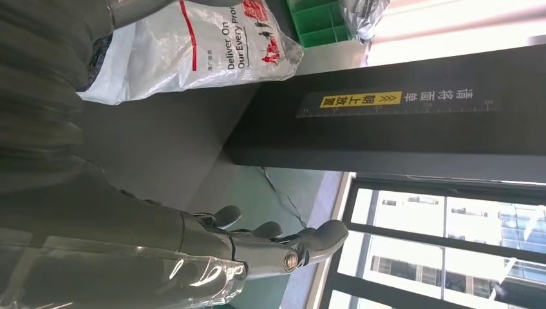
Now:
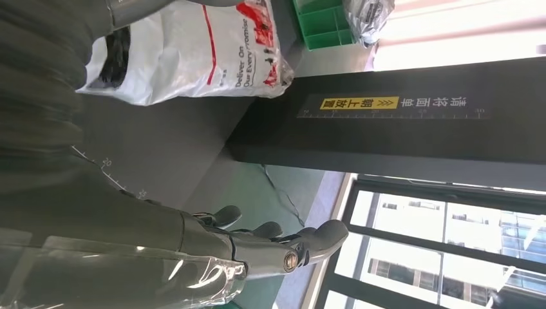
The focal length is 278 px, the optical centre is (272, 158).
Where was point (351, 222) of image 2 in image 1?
[352, 220]
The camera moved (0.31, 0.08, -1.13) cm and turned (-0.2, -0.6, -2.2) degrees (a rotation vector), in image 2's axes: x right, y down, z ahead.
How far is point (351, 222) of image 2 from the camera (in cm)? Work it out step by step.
Same point in image 1: (352, 220)
Lens distortion: small
Without the rotation = (352, 220) rotated by (0.2, 0.6, 2.2) degrees = (353, 222)
Parallax in x = 353 - 351 = 2 px, too small to triangulate
Depth ≈ 267.2 cm
